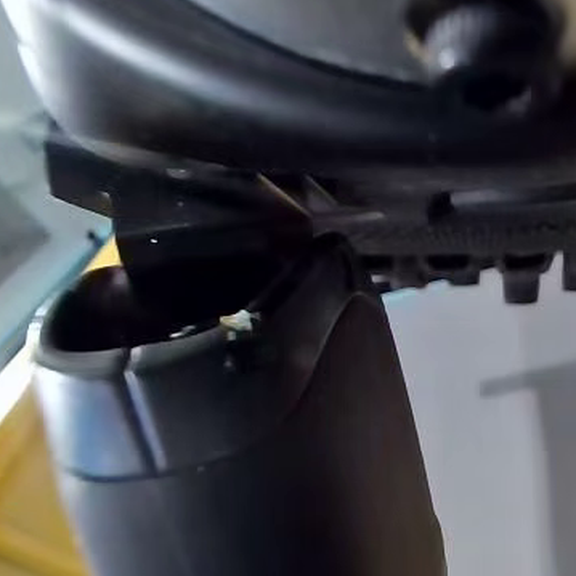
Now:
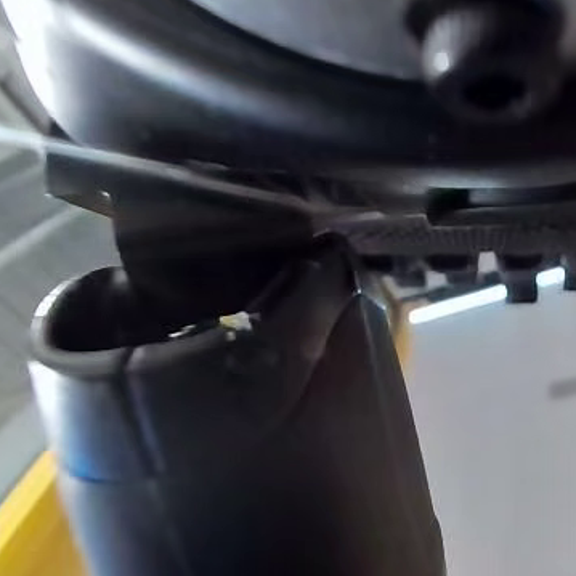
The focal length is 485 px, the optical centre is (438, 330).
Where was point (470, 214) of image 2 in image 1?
on the gripper
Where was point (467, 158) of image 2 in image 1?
on the gripper
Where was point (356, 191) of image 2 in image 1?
on the gripper
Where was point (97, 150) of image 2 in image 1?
moved
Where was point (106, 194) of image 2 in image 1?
on the gripper
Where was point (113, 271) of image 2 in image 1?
on the gripper
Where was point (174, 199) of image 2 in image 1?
on the gripper
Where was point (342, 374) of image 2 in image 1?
on the gripper
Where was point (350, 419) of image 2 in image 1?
on the gripper
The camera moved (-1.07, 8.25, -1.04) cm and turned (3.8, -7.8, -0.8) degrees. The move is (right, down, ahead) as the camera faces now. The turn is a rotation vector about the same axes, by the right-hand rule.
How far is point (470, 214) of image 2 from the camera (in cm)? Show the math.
Match in image 1: it moves with the camera, so can't triangulate
Estimated depth ≈ 7.3 cm
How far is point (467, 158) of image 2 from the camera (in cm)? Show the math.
Match in image 1: it moves with the camera, so can't triangulate
Estimated depth ≈ 6.0 cm
